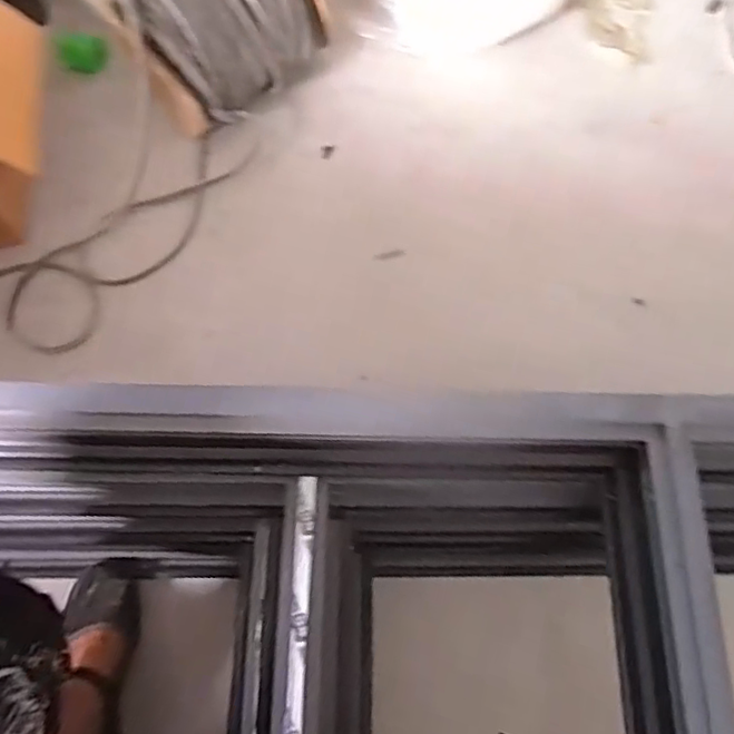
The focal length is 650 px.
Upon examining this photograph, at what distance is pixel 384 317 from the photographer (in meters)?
1.029

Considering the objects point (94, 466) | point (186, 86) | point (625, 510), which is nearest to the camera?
point (625, 510)

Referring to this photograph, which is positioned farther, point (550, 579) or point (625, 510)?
point (550, 579)

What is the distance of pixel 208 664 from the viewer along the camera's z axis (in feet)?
2.765

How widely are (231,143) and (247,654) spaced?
794 mm

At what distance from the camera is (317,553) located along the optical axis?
1.885 ft

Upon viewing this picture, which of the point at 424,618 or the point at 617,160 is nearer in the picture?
the point at 424,618

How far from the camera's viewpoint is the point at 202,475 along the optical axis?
0.605m

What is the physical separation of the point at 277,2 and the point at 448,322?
0.549 m

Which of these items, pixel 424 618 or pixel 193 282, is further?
pixel 193 282

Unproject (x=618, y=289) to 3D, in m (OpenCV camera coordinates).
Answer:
(0.396, -0.124, 1.002)

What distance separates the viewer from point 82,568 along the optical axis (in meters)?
0.832

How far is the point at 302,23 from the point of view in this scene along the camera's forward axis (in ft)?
3.245

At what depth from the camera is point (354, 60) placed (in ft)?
3.636

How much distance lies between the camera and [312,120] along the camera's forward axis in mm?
1098

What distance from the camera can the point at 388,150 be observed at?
1.084 metres

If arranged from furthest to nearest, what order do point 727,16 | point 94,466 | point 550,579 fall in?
1. point 727,16
2. point 550,579
3. point 94,466

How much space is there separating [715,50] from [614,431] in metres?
1.049

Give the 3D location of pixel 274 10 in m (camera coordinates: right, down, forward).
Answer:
(-0.140, -0.539, 0.948)

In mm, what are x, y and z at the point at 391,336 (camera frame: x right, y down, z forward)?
(39, -50, 1023)

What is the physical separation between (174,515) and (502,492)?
334 mm

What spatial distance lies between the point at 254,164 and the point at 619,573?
838 mm

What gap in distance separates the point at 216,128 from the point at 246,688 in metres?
0.846
